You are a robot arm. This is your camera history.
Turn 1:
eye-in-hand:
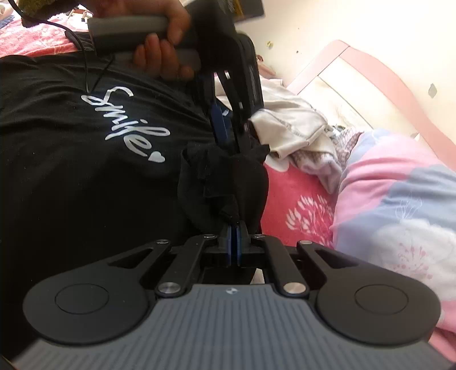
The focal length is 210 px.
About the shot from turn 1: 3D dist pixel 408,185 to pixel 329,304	25.4 centimeters
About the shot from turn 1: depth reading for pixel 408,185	20.3 centimeters
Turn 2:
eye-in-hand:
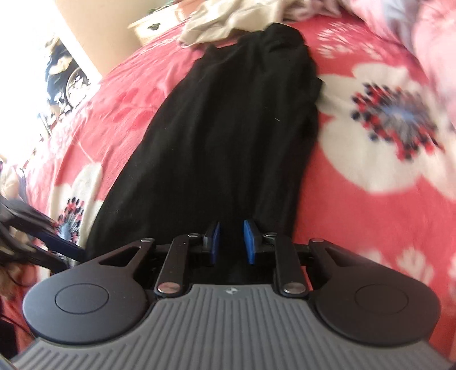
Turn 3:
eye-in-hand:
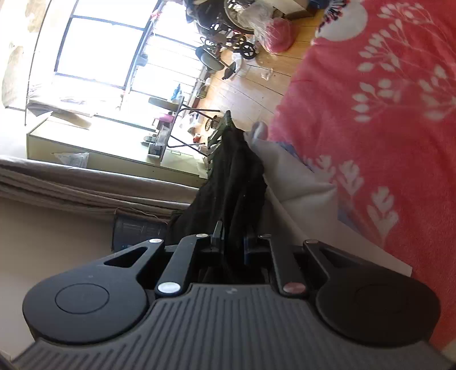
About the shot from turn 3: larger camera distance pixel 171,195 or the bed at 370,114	Pixel 171,195
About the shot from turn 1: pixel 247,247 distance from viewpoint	10.1 centimeters
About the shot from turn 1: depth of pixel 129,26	12.5 centimeters
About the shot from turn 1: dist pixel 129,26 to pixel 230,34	8.8 centimeters
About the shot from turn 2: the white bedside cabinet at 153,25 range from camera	104.3 centimeters
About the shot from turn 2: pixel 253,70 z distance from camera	25.8 centimeters
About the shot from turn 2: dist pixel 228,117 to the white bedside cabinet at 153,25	133.8 centimeters
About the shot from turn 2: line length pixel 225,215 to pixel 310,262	9.0 centimeters
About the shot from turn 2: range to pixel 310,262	7.9 centimeters
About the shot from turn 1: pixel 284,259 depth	7.8 centimeters
